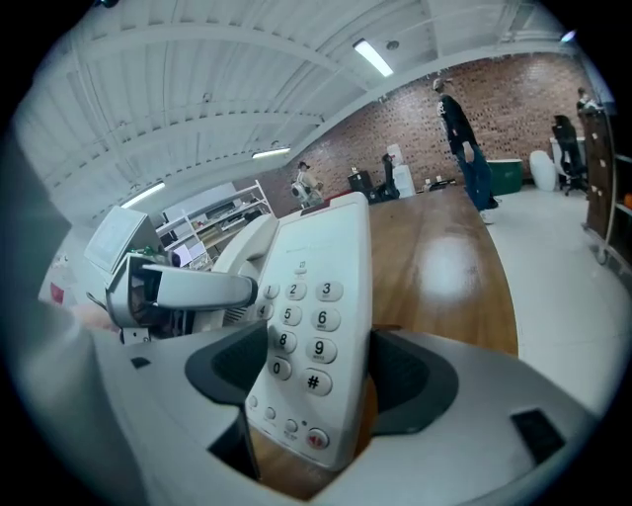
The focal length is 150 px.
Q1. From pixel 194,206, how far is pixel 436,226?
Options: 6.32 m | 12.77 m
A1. 6.32 m

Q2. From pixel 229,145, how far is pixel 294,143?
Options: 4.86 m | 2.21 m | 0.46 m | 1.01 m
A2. 2.21 m

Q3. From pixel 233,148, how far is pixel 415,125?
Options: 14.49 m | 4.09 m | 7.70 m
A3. 4.09 m

